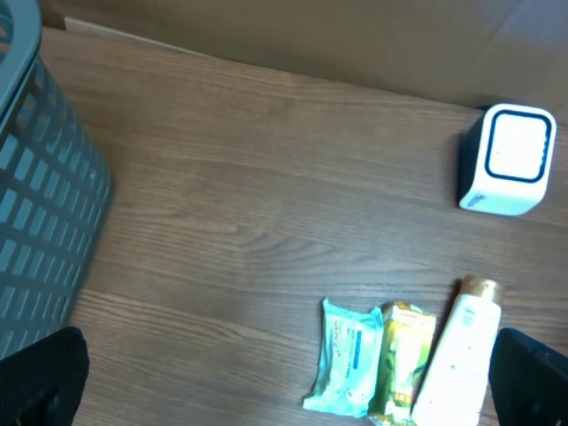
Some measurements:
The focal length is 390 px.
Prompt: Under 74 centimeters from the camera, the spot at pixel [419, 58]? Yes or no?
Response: Yes.

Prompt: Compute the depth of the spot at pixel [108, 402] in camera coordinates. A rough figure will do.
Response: The depth of the spot at pixel [108, 402] is 45 centimeters.

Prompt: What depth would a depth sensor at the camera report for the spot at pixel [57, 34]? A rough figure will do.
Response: The z-distance from the camera to the spot at pixel [57, 34] is 61 centimeters.

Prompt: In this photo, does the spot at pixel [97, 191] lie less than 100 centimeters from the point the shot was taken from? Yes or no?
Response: Yes.

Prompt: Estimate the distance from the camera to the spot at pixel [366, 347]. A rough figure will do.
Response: The camera depth at the spot at pixel [366, 347] is 44 centimeters.

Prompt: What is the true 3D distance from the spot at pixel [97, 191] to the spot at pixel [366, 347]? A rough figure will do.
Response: A string stretched from the spot at pixel [97, 191] to the spot at pixel [366, 347] would measure 36 centimeters.

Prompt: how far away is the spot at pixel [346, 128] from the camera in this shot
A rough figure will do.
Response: As far as I can tell, the spot at pixel [346, 128] is 56 centimeters from the camera.

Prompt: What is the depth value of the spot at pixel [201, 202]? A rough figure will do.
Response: The z-distance from the camera to the spot at pixel [201, 202] is 52 centimeters.

